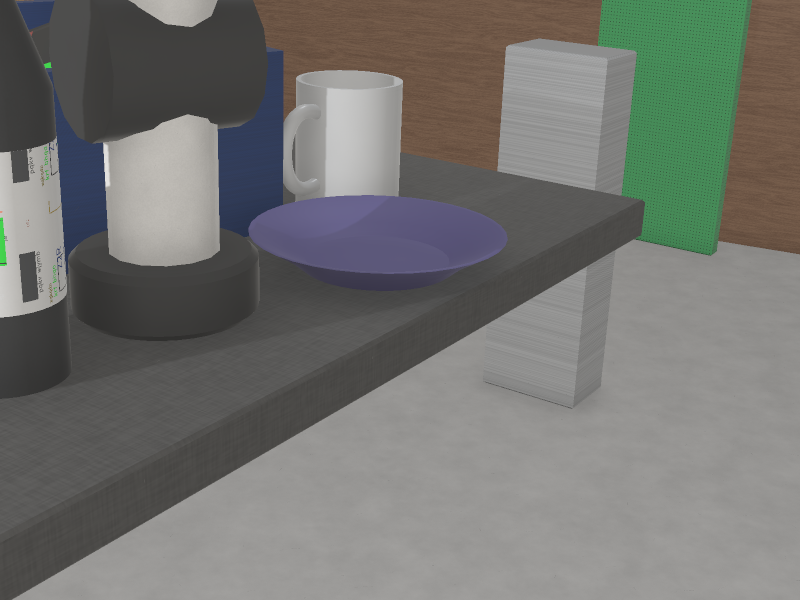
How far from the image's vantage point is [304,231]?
758 mm

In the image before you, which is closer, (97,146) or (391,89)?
(97,146)

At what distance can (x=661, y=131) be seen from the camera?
3096 millimetres

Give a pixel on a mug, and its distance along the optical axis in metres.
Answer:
(344, 135), 0.798 metres

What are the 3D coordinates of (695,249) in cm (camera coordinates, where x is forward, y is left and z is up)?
(313.4, -79.1, 13.5)

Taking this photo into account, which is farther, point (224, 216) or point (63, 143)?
point (224, 216)

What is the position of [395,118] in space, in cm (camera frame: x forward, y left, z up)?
(81.4, 0.3, 12.6)

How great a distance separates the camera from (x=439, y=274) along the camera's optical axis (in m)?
0.675

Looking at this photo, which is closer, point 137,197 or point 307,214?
point 137,197

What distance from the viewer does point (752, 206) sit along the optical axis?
10.419ft

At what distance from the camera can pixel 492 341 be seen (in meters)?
2.269

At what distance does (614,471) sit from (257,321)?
1452 mm

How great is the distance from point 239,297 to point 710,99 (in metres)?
2.586

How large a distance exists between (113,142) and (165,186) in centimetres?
3.4

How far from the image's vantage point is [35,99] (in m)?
0.504

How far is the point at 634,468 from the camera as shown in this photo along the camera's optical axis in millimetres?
2004

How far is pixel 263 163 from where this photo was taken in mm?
767

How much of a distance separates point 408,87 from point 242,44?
9.739 ft
